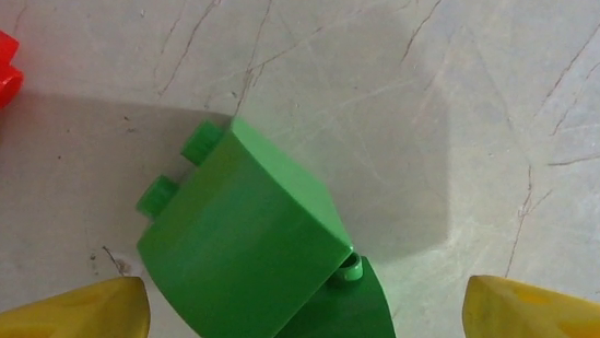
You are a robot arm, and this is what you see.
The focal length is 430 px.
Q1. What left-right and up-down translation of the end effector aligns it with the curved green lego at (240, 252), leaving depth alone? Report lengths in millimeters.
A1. left: 11 and up: 22

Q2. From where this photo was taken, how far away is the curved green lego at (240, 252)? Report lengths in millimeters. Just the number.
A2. 75

